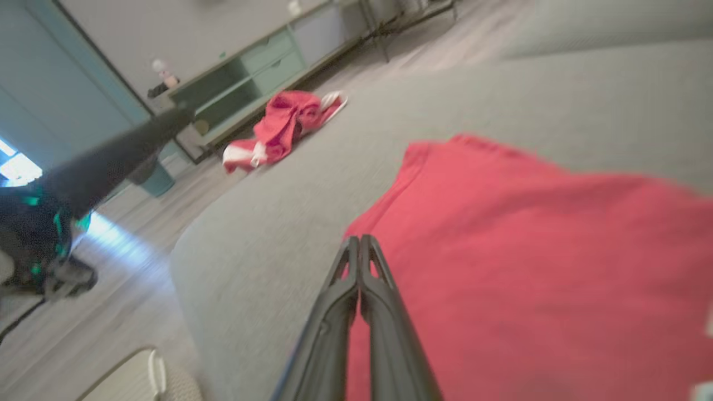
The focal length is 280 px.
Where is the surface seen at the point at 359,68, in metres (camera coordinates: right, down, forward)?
(0.023, -1.224, 2.165)

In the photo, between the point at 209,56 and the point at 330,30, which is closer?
the point at 209,56

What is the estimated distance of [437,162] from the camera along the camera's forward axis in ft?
0.542

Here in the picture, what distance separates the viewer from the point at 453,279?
113 mm

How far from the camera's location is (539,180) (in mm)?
120

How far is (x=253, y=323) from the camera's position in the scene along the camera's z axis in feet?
0.708

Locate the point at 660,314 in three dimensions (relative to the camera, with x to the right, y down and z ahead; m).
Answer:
(0.092, 0.028, 0.078)

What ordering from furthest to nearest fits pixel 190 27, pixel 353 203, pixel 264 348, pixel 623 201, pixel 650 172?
pixel 190 27 > pixel 353 203 > pixel 264 348 > pixel 650 172 > pixel 623 201

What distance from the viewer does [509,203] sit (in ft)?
0.391

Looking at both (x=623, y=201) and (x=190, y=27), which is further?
(x=190, y=27)

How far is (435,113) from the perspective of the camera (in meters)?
0.295

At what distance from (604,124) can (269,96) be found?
2.205 metres

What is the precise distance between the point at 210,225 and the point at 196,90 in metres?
1.927

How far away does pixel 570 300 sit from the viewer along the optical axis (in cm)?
9.0

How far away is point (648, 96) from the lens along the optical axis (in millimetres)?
180

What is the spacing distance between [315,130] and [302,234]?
0.247 m

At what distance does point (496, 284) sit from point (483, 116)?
20.1 cm
